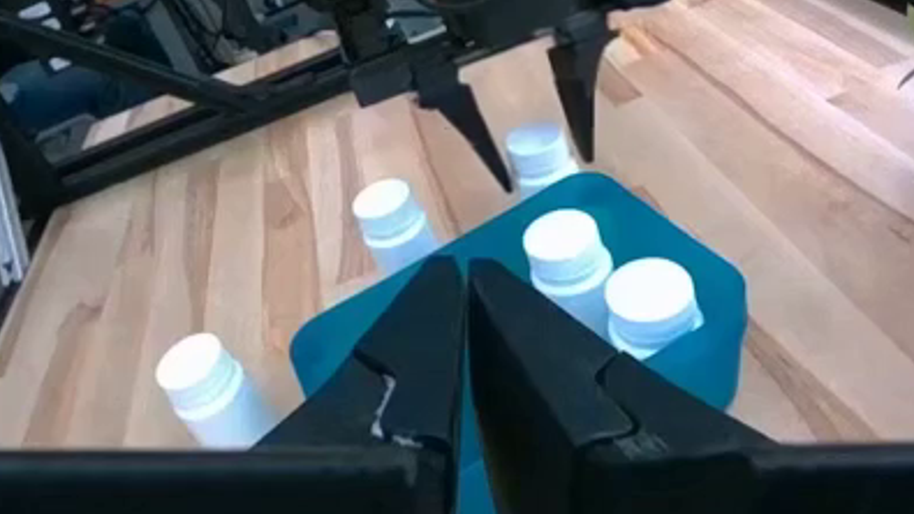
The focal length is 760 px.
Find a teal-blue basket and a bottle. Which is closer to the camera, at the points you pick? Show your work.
Teal-blue basket: pixel (695, 362), depth ≈ 30.3 cm
Bottle: pixel (227, 415), depth ≈ 38.3 cm
Depths: 30.3 < 38.3
Closer: teal-blue basket
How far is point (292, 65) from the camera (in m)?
0.802
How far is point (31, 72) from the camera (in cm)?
188.1
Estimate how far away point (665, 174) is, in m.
0.482
